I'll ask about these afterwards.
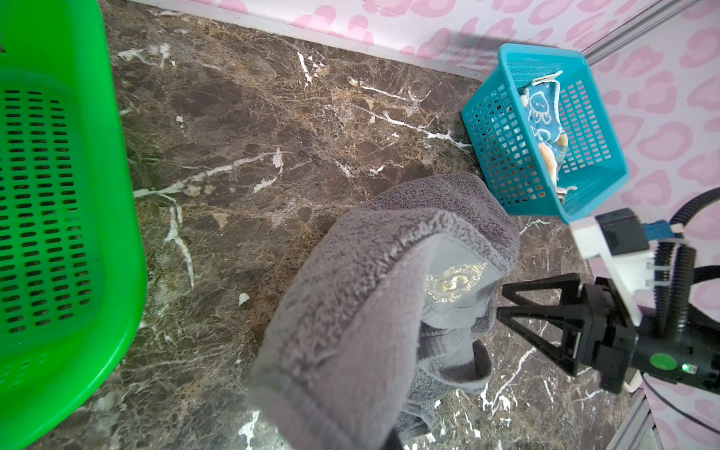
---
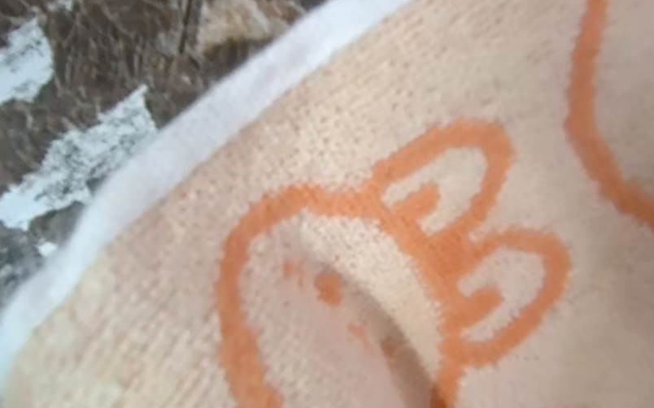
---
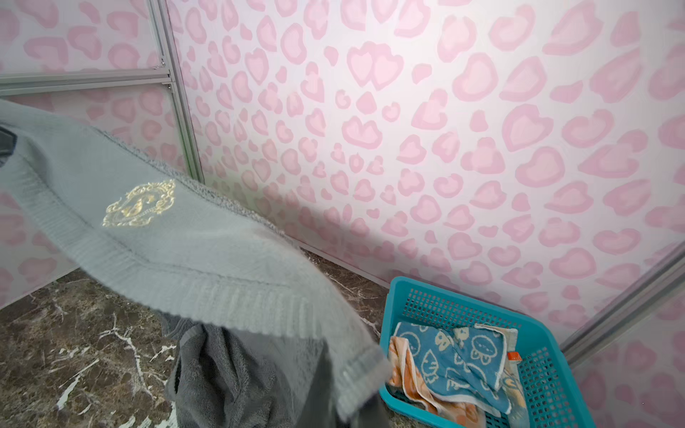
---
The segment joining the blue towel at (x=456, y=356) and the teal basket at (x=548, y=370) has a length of 17.2 centimeters.
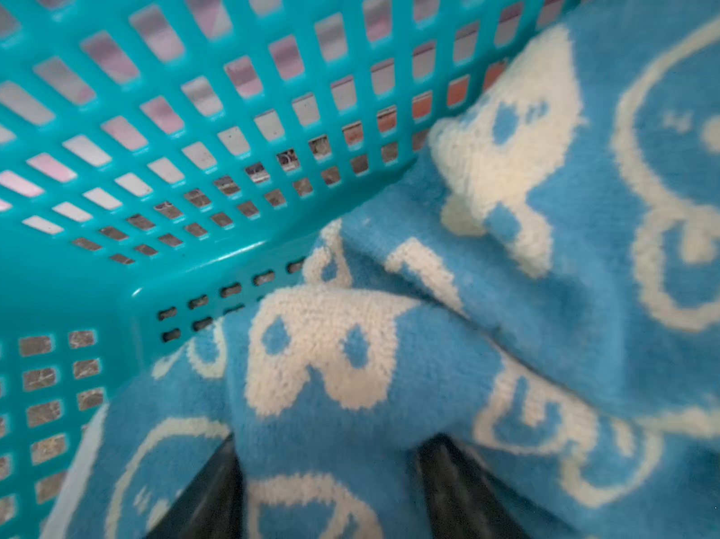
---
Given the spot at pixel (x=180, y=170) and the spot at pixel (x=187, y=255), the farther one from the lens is the spot at pixel (x=187, y=255).
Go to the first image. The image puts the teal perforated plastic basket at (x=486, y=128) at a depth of 41.6 centimeters.
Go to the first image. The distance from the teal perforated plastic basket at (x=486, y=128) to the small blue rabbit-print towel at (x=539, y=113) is 18.9 centimeters.
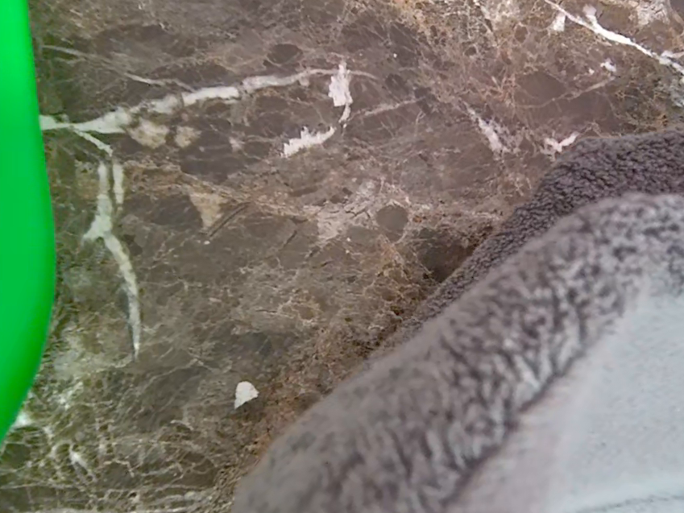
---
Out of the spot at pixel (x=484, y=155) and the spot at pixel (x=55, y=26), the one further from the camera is the spot at pixel (x=484, y=155).
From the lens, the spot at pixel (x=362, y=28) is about 28.5 centimeters away.
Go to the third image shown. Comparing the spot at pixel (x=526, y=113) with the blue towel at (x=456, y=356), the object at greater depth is the blue towel at (x=456, y=356).
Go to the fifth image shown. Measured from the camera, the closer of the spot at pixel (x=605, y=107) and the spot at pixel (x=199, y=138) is the spot at pixel (x=199, y=138).
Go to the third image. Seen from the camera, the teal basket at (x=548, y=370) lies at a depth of 47.7 centimeters.
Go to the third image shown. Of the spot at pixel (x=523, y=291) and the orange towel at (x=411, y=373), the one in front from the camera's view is the orange towel at (x=411, y=373).
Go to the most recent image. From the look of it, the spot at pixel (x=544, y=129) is 30.9 centimeters from the camera.
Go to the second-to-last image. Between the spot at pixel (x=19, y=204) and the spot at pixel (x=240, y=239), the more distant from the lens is the spot at pixel (x=240, y=239).
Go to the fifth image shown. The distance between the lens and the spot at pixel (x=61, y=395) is 20.4 centimeters.
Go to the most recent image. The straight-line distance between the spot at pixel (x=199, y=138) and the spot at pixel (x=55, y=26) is 6.4 centimeters.
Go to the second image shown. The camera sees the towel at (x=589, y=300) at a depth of 8.8 centimeters.
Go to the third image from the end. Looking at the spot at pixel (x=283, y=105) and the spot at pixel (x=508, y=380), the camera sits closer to the spot at pixel (x=508, y=380).
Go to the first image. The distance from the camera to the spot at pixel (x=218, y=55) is 27.6 centimeters.
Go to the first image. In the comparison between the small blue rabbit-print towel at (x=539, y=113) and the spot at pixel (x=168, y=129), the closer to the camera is the spot at pixel (x=168, y=129).
